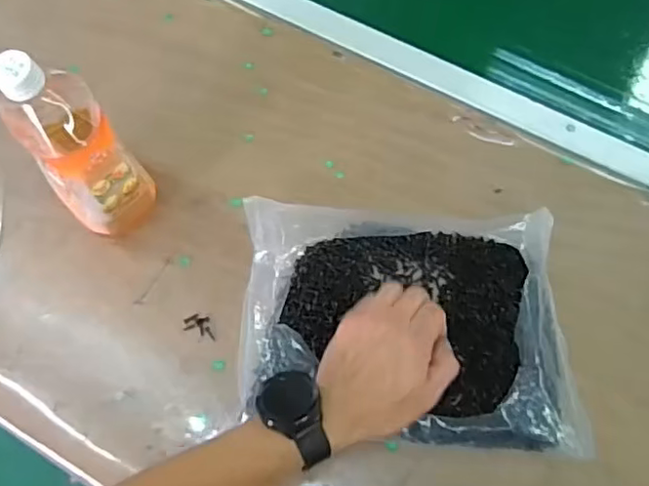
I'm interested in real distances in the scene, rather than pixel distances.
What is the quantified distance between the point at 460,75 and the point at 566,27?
1.905 feet

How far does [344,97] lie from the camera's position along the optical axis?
2.192ft

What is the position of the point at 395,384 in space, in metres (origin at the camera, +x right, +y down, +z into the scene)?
(0.053, 0.106, 0.452)

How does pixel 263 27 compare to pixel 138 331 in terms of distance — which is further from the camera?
pixel 263 27

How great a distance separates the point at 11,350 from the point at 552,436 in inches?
18.78

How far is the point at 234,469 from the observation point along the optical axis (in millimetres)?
395

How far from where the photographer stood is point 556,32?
1.14 m

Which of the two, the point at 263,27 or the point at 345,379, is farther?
the point at 263,27

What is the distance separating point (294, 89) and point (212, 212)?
0.17 metres

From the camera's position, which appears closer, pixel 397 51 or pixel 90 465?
pixel 90 465

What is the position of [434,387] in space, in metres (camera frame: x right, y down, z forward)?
(0.083, 0.109, 0.454)

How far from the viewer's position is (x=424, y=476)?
0.50 meters

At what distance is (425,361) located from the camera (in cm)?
46.0

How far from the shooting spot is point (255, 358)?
1.701 ft

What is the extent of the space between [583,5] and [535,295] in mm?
780

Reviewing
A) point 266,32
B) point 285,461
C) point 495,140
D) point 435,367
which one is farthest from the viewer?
point 266,32

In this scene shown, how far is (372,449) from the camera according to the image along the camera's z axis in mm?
508

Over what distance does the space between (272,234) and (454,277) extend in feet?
0.57

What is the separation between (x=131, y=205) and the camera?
55.7 centimetres

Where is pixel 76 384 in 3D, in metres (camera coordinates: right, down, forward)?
(-0.217, 0.124, 0.539)

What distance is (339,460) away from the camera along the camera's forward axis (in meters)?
0.51

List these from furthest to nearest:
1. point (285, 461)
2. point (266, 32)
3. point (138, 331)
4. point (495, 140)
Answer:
1. point (266, 32)
2. point (495, 140)
3. point (138, 331)
4. point (285, 461)

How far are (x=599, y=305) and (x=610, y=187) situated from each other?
0.406 feet
